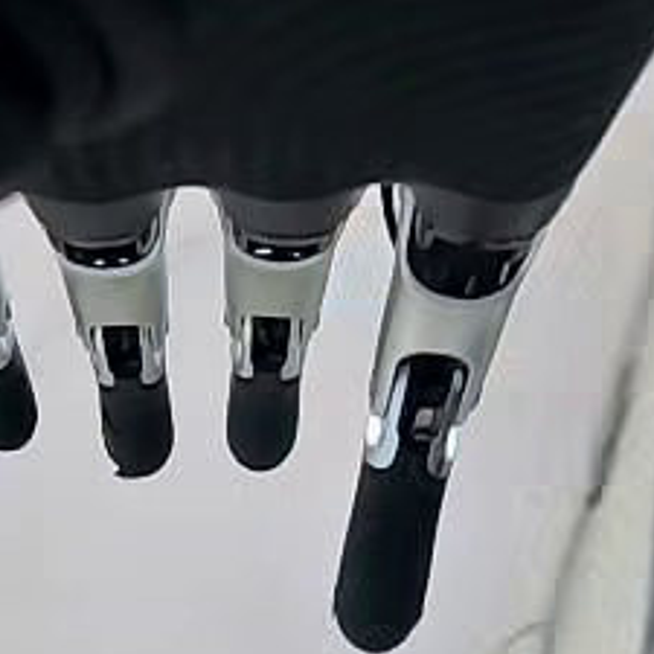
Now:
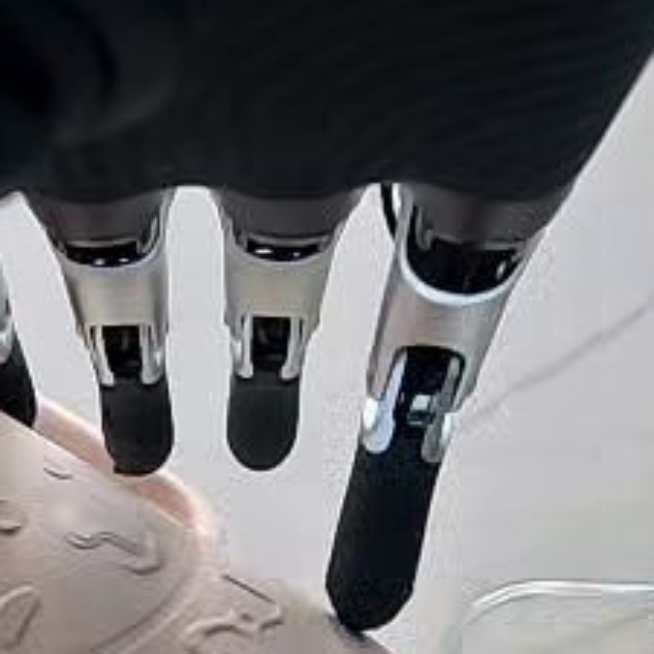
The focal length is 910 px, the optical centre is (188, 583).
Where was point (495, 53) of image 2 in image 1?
on the gripper
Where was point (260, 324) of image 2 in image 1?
on the gripper
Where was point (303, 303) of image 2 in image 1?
on the gripper
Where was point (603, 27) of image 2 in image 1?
on the gripper
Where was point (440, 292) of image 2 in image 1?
on the gripper
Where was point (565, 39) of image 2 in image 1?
on the gripper
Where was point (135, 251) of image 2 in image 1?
on the gripper
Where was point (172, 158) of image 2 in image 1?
on the gripper
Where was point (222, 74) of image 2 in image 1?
on the gripper
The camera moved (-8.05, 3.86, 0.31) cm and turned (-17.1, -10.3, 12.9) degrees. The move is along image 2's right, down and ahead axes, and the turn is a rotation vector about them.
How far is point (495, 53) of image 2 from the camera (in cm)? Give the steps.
Same point in image 1: it moves with the camera, so can't triangulate
Estimated depth ≈ 7.1 cm
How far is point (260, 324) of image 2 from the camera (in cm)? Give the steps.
Same point in image 1: it moves with the camera, so can't triangulate
Estimated depth ≈ 14.4 cm
